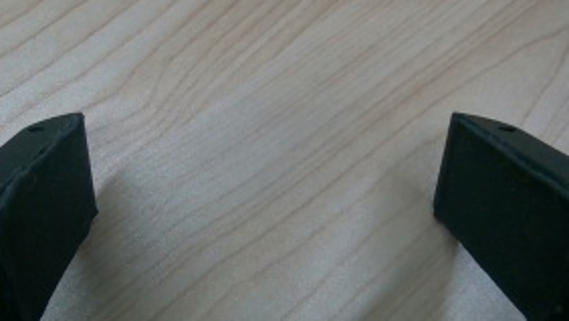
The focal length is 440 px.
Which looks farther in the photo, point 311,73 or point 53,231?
point 311,73

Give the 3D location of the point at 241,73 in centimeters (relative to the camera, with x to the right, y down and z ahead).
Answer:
(-1.2, -2.4, 11.9)

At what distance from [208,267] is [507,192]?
0.062m

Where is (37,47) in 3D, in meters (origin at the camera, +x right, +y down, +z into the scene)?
(-0.070, -0.032, 0.116)

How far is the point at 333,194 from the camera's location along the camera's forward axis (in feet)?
0.357

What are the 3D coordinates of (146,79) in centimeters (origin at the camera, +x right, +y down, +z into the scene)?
(-3.8, -2.2, 11.6)

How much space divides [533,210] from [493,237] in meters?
0.012

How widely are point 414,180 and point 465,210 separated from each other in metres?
0.023

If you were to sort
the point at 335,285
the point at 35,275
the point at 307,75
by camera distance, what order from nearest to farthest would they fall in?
the point at 35,275 < the point at 335,285 < the point at 307,75

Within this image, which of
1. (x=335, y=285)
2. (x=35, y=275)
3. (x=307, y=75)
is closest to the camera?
(x=35, y=275)

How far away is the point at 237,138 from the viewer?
0.112m

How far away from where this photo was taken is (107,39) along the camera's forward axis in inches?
4.71

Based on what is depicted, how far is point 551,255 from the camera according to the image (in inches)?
2.71

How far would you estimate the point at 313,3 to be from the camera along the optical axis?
5.15 inches

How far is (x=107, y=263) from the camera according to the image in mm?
97

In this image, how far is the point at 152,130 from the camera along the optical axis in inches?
4.36

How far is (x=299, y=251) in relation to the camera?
0.338ft

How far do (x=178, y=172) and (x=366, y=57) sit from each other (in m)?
0.061

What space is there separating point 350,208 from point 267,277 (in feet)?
0.085

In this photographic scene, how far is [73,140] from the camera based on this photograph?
79 millimetres

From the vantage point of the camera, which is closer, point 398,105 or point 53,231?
point 53,231

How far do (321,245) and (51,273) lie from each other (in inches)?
2.31
